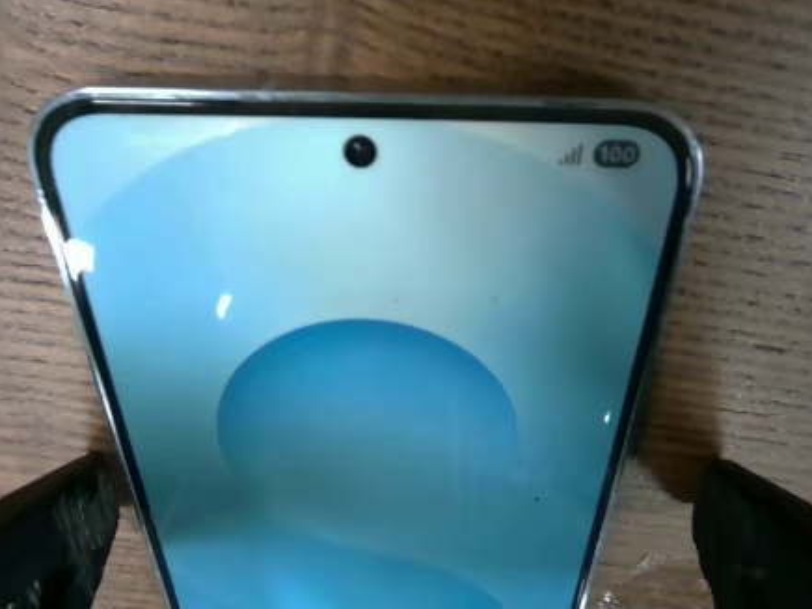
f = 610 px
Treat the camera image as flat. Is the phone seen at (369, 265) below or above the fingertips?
above
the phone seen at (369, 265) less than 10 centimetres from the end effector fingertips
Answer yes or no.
yes
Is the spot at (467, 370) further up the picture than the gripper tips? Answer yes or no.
yes
